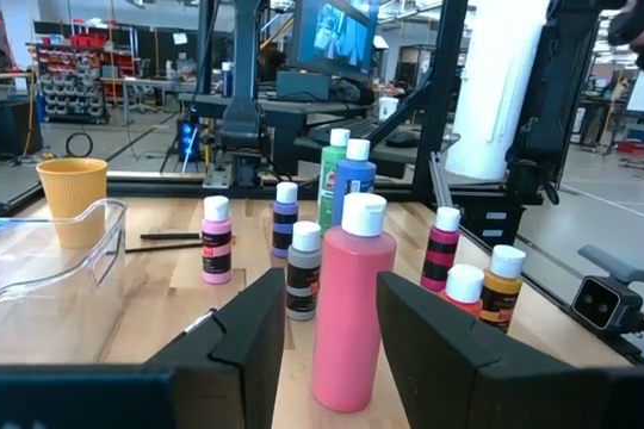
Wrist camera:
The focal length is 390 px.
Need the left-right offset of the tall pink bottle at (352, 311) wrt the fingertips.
28 millimeters right
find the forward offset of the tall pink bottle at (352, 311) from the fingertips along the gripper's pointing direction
136 millimeters
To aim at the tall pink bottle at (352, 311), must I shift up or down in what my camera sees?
Down
